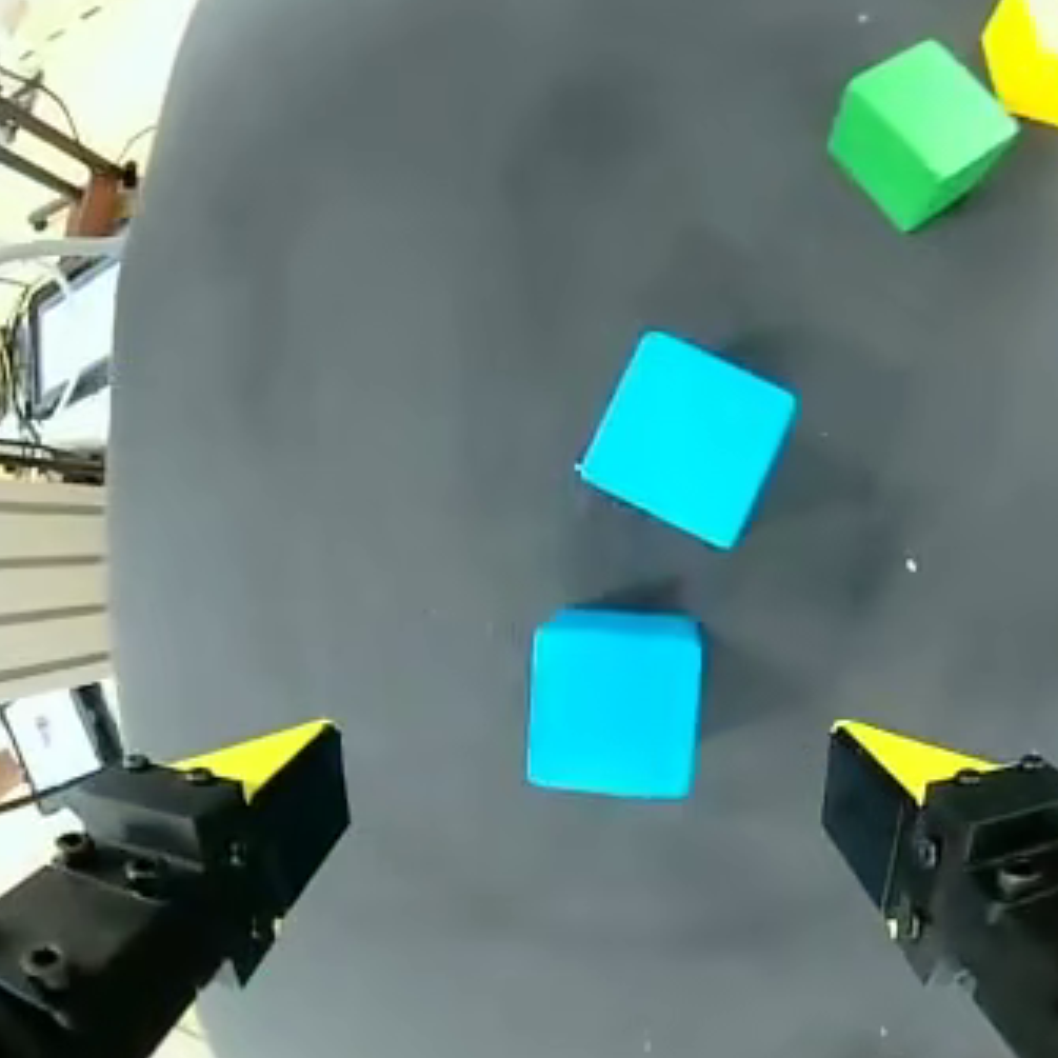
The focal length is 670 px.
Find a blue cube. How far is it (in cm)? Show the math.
Pixel: (614, 699)
Opposite edges: (532, 700), (699, 708)
Apparent span = sqrt((699 - 532)**2 + (708 - 700)**2) = 167 px
True span ~ 3.0 cm
Distance = focal length * true span / apparent span = 670 * 3.0 / 167 = 12.0 cm
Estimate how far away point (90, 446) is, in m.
0.661
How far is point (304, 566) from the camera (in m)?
0.155
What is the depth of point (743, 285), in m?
0.145
